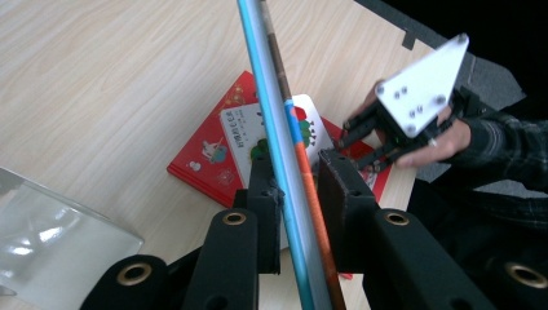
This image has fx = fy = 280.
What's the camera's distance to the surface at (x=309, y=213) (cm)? Roughly 8.1 centimetres.
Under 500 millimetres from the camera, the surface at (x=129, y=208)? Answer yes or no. Yes
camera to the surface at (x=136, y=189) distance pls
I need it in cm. It's 31.1 centimetres away.
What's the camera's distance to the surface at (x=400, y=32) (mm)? 519 millimetres or so.
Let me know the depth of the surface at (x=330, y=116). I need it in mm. Looks like 412 millimetres.
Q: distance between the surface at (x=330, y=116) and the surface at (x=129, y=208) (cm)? ~28.6 centimetres
